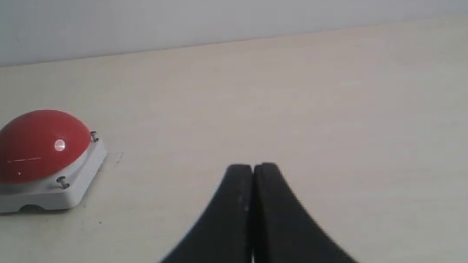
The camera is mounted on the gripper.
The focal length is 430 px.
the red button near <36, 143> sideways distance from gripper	Left by 188 millimeters.
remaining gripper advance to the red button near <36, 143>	243 millimeters.
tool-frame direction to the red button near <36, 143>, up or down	Down.
